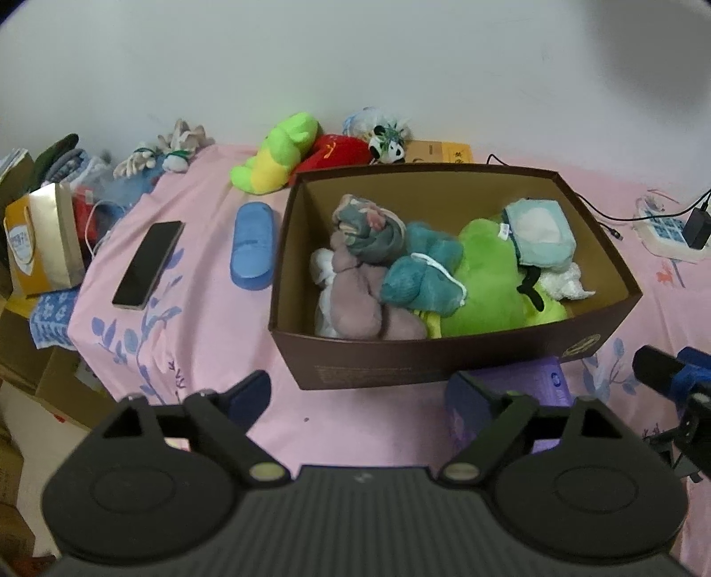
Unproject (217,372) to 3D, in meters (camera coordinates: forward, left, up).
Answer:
(0.328, 0.162, -0.084)

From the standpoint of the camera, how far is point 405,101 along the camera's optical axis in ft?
1.68

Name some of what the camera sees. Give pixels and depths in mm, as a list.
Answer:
- phone (149,263): 421 mm
- mauve plush (356,297): 273 mm
- blue case (253,246): 392 mm
- brown cardboard box (445,364): 242 mm
- panda toy (389,146): 497 mm
- green plush (489,270): 275 mm

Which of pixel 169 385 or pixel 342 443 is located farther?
pixel 169 385

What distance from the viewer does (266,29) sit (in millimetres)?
417

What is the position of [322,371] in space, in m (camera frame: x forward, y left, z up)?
(0.255, 0.034, -0.061)

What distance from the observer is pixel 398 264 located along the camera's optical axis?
0.28m

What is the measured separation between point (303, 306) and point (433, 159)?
0.37m

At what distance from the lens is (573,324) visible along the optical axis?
0.705 ft

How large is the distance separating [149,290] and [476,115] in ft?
1.99

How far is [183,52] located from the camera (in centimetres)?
44.0

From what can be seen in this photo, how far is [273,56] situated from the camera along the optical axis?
459 mm

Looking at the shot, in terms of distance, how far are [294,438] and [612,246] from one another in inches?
13.81

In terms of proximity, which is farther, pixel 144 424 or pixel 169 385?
pixel 169 385

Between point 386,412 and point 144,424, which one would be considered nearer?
point 144,424

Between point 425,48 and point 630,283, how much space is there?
1.522 feet

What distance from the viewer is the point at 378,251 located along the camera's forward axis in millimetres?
282

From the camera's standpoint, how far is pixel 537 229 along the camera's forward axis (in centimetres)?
30.6
